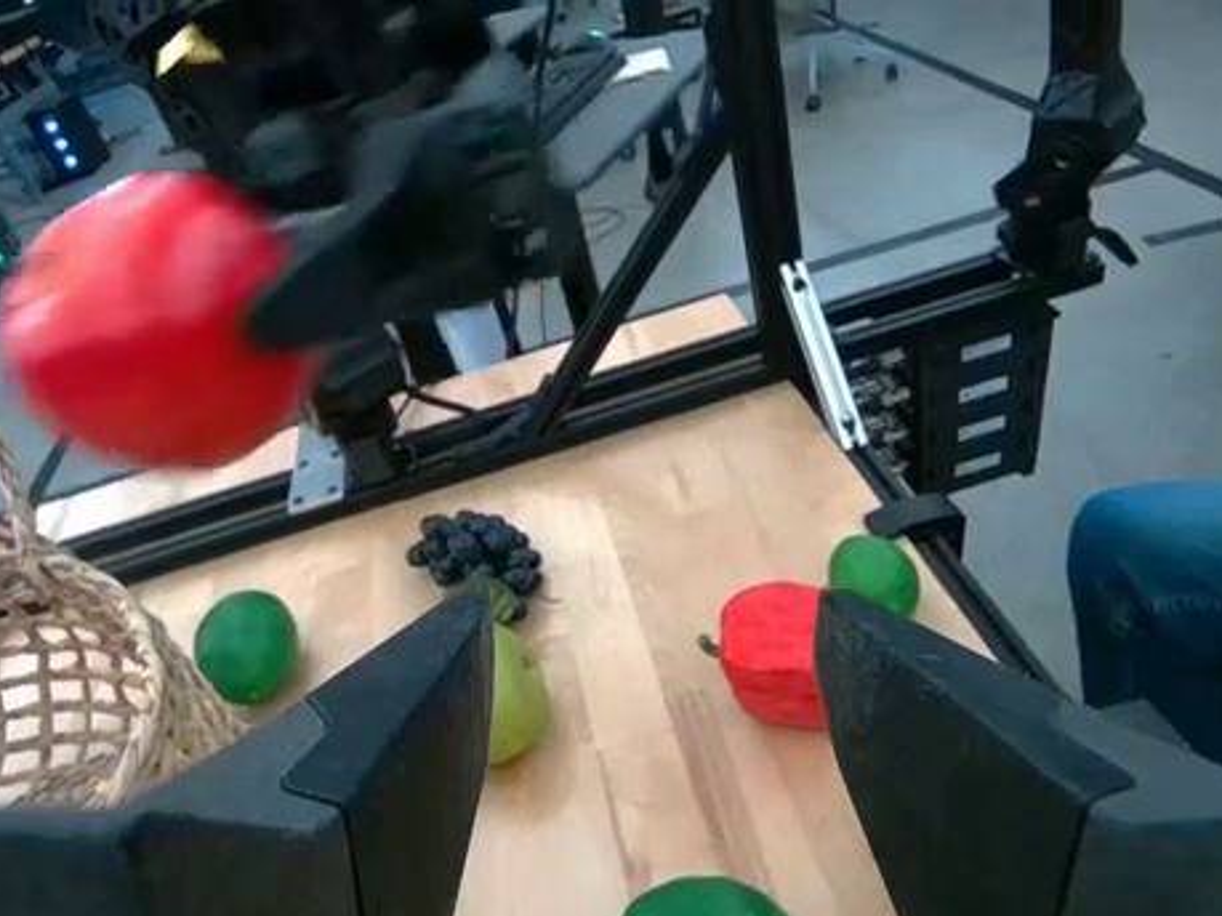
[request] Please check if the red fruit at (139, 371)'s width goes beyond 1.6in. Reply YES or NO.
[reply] YES.
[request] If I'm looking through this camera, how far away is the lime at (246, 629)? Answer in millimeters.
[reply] The camera is 576mm from the lime at (246, 629).
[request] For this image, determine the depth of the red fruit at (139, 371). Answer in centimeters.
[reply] It's about 21.3cm away.
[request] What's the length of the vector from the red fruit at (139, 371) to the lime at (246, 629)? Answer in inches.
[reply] It comes to 15.8in.
